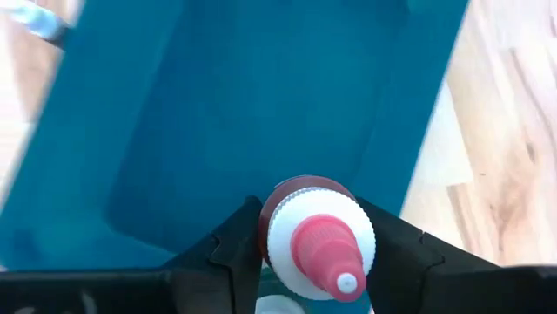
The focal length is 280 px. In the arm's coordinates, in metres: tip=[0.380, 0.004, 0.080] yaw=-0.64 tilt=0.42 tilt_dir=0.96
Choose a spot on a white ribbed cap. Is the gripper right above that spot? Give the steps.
White ribbed cap: at (287, 235)
Where the gripper would land: (306, 207)
Gap right in the picture ≈ -0.007 m
Gap up in the picture ≈ -0.004 m
Picture right, in the arm's axes = (cos(yaw), sin(yaw)) = (cos(-0.64), sin(-0.64)) = (0.802, -0.597)
Picture up, in the arm's axes = (-sin(yaw), cos(yaw)) = (0.597, 0.802)
Move = gap right × picture right + gap up × picture up = -0.007 × (0.802, -0.597) + (-0.004) × (0.597, 0.802) = (-0.008, 0.001) m
Target = tip + move = (0.380, 0.004) + (-0.008, 0.001) = (0.372, 0.005) m
Distance to move = √((-0.008)² + 0.001²) = 0.008 m
Lined up (within 0.02 m)? 0.008 < 0.02, so yes
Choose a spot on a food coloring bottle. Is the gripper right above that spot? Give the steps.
Food coloring bottle: at (315, 240)
Where the gripper would land: (306, 207)
Gap right in the picture ≈ -0.001 m
Gap up in the picture ≈ -0.003 m
Picture right, in the arm's axes = (cos(yaw), sin(yaw)) = (cos(-0.64), sin(-0.64)) = (0.802, -0.597)
Picture up, in the arm's axes = (-sin(yaw), cos(yaw)) = (0.597, 0.802)
Move = gap right × picture right + gap up × picture up = -0.001 × (0.802, -0.597) + (-0.003) × (0.597, 0.802) = (-0.003, -0.002) m
Target = tip + move = (0.380, 0.004) + (-0.003, -0.002) = (0.377, 0.002) m
Distance to move = √((-0.003)² + (-0.002)²) = 0.004 m
Lined up (within 0.02 m)? 0.004 < 0.02, so yes
